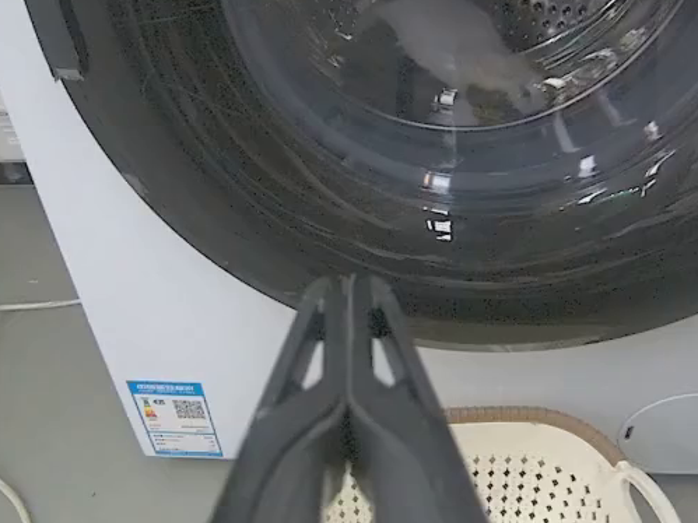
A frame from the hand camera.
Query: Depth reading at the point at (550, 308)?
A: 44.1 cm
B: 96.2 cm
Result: A
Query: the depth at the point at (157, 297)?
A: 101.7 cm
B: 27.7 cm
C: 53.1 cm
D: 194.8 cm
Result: C
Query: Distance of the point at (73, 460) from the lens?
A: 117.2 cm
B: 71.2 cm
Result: B
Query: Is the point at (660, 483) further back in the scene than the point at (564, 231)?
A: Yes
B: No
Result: A
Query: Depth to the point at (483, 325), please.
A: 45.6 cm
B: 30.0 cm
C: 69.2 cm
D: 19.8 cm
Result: A
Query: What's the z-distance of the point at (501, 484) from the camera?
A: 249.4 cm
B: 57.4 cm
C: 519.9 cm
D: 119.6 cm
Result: B
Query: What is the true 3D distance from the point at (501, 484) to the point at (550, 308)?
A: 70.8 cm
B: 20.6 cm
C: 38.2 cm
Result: B
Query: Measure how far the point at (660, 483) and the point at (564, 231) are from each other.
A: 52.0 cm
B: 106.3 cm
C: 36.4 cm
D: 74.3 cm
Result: C
